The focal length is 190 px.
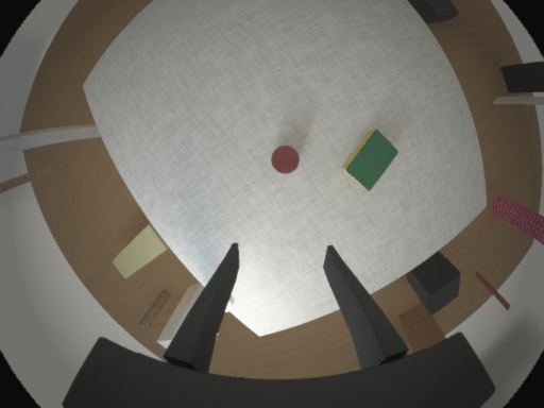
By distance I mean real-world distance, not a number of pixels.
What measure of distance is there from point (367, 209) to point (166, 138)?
1.716 feet

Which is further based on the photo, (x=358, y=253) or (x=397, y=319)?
(x=397, y=319)

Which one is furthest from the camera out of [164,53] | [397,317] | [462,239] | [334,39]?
[397,317]

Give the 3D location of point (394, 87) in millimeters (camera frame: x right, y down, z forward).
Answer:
(287, -272, 325)

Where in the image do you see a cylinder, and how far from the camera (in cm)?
(285, 159), 36.2 cm

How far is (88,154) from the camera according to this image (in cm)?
139.4

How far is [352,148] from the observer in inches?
15.14

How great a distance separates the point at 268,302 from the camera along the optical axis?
0.544 metres

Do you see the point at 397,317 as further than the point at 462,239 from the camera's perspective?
Yes

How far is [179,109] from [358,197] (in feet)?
1.554

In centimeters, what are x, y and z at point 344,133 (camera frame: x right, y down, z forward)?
(15.8, -15.3, 37.6)

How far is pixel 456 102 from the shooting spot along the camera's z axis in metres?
0.303

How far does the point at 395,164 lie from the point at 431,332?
7.622ft

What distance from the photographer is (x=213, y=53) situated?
333mm

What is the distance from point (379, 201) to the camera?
41.7 centimetres

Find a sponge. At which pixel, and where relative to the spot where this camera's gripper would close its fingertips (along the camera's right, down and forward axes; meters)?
[370,159], offset (0.196, -0.130, 0.219)

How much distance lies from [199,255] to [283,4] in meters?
0.700

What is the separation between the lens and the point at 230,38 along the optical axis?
31.9cm

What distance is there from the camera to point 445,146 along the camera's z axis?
1.149 feet
